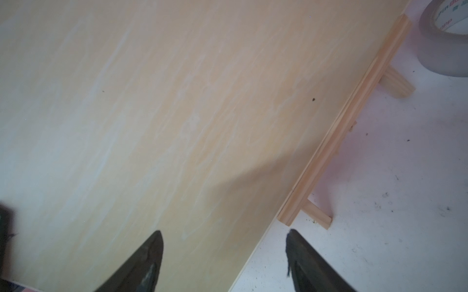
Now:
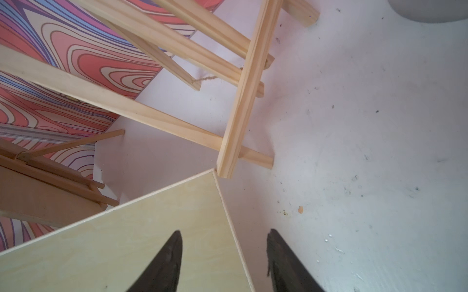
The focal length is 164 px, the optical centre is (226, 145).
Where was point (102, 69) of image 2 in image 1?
hidden
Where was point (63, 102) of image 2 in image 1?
hidden
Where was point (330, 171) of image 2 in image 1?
[361, 188]
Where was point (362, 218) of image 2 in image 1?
[391, 232]
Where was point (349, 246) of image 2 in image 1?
[377, 258]
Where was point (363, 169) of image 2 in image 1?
[394, 188]
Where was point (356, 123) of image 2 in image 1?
[387, 150]
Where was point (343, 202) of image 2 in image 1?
[372, 216]
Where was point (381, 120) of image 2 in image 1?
[412, 148]
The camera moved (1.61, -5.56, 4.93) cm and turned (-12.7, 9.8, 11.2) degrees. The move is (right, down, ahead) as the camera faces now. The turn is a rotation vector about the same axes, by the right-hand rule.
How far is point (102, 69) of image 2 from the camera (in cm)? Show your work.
Same point in image 1: hidden, so can't triangulate
Depth ≈ 47.5 cm
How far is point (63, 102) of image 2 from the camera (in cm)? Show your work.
Same point in image 1: hidden, so can't triangulate
Depth ≈ 55.8 cm
